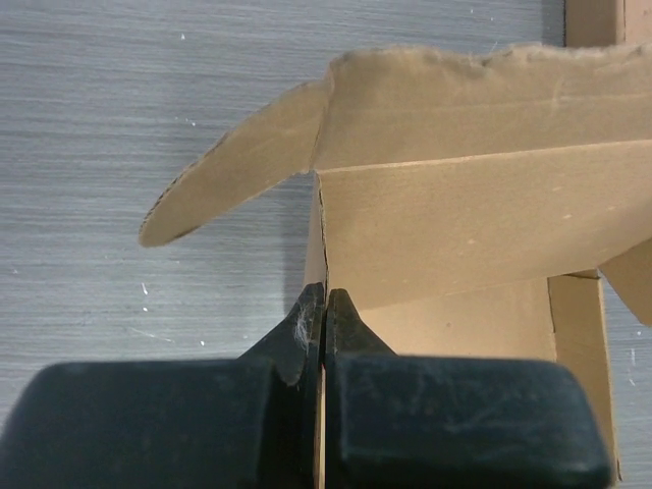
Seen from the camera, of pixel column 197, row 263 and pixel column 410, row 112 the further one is pixel column 197, row 263.
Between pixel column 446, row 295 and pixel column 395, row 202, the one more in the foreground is pixel column 395, row 202.
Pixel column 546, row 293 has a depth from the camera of 38.0 cm.
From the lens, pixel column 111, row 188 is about 32.7 cm away.
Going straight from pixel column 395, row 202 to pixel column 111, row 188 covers 26.7 cm.
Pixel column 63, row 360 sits 32.7 cm from the camera.
